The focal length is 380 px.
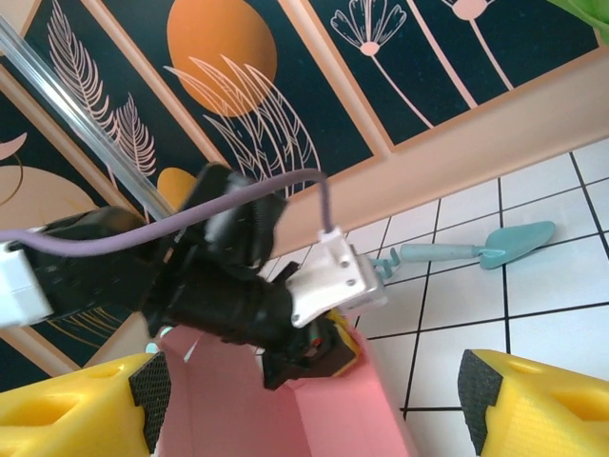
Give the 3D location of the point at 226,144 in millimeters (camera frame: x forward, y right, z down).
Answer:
(815, -168, -191)

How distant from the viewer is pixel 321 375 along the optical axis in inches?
13.66

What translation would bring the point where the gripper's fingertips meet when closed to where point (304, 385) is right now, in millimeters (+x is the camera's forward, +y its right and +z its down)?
(315, -1, 132)

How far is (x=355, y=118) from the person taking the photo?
0.68 metres

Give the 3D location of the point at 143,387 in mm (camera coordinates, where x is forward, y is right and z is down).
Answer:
(81, -35, 34)

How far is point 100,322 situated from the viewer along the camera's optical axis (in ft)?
2.70

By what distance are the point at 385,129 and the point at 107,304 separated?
553mm

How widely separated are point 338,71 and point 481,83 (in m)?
0.23

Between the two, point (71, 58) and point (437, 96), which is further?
point (71, 58)

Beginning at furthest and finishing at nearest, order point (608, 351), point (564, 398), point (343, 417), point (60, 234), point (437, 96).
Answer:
1. point (437, 96)
2. point (343, 417)
3. point (608, 351)
4. point (60, 234)
5. point (564, 398)

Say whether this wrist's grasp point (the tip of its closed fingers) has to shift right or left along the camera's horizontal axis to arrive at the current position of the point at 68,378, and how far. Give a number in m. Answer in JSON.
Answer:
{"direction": "left", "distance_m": 0.050}

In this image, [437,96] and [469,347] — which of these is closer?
[469,347]

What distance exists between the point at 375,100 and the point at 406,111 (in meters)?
0.06

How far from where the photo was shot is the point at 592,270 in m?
0.37

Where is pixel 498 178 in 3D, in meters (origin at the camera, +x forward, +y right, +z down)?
(0.604, 0.314, -0.087)

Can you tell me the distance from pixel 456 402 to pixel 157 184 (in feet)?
2.83

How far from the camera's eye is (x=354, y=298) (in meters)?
0.29

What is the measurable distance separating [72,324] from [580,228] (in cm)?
89.9

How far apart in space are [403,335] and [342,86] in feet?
1.40

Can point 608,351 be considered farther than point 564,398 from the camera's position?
Yes

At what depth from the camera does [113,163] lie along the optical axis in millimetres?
935

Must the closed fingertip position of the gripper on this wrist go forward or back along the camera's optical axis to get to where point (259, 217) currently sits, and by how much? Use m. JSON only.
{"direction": "forward", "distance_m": 0.175}

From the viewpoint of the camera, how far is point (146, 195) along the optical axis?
3.187ft

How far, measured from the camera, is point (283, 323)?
0.30 metres

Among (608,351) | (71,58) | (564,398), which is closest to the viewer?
(564,398)

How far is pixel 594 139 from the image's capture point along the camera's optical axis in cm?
53.9

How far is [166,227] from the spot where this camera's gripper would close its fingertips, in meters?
0.14
